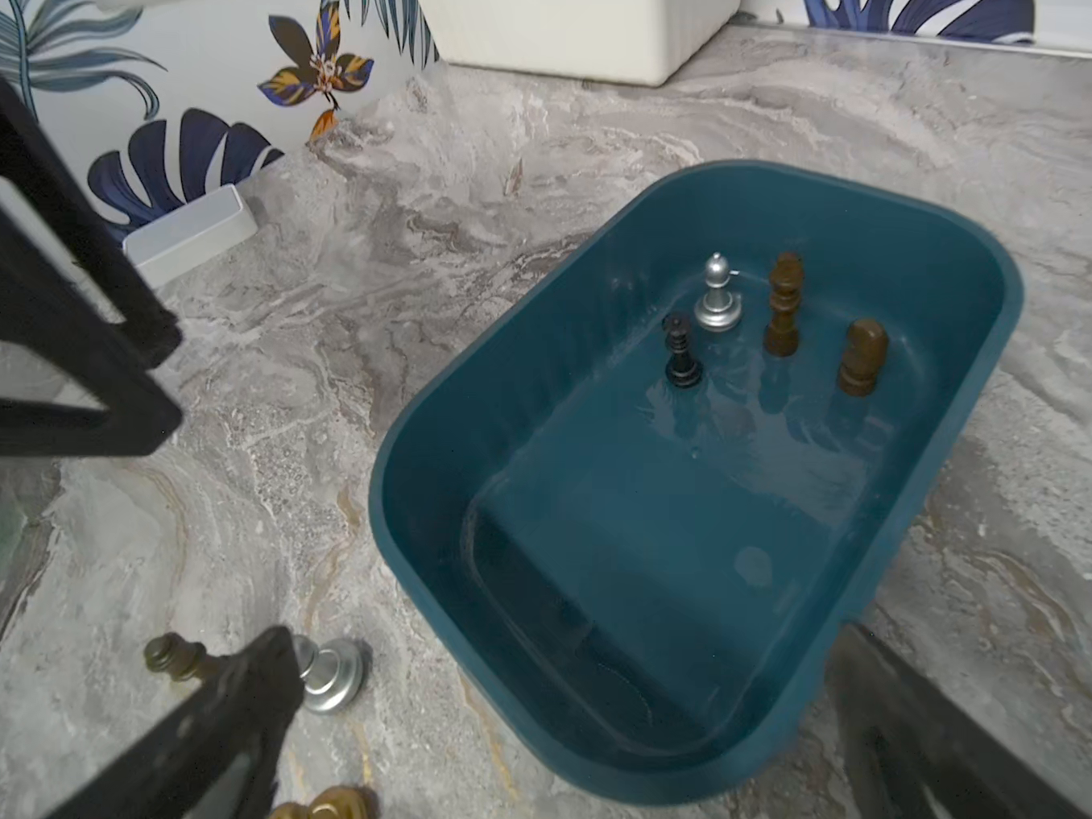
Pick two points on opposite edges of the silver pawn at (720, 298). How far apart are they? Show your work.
Real size ~ 3.4 cm
Edge pixels: (713, 331), (728, 265)
Apparent size = sqrt((728 - 713)**2 + (331 - 265)**2) = 68 px
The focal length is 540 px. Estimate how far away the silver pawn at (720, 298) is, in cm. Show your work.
Depth = focal length * real size / apparent size = 540 * 3.4 / 68 = 27.0 cm
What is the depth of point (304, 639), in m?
0.20
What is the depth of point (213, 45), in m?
0.55
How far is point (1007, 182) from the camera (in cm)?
33.0
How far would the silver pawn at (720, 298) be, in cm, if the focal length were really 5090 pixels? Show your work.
Depth = focal length * real size / apparent size = 5090 * 3.4 / 68 = 254.5 cm
